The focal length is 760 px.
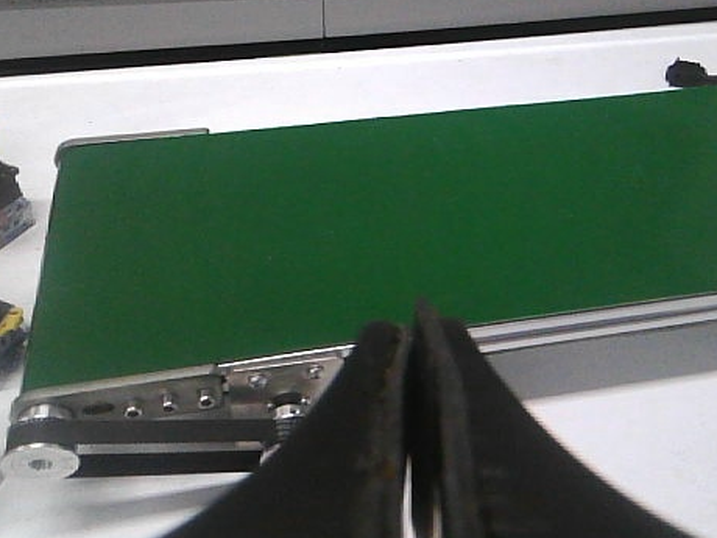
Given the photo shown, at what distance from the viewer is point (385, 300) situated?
0.351 meters

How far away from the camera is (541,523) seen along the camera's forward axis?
0.066 metres

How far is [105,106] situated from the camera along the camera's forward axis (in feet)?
1.788

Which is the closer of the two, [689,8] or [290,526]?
[290,526]

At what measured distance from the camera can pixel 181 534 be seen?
2.59 inches

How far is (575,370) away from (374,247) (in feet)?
0.390

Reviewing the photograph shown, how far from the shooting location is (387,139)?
0.420 m

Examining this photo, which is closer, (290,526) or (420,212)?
(290,526)

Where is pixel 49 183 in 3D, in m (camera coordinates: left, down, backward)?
(0.194, -0.055, -0.496)

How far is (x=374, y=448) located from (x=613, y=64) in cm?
57.0

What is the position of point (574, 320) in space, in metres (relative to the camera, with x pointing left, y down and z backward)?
(-0.099, 0.024, -0.348)

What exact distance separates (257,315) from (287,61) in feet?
0.981

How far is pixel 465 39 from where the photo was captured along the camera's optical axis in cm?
60.5

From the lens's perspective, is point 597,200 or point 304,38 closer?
point 597,200

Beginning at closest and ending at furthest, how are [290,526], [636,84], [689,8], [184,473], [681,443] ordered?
[290,526]
[184,473]
[681,443]
[636,84]
[689,8]

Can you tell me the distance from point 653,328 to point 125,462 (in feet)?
0.796

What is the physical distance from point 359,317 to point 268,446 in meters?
0.066

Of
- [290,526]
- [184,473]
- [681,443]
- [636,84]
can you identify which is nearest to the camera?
[290,526]

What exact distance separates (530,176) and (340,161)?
102mm

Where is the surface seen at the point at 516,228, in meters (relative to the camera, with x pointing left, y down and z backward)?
(-0.079, -0.020, -0.377)

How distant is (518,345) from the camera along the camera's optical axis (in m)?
0.355

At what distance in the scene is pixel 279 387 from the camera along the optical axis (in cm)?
34.1

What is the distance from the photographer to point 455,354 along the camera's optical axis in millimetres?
104
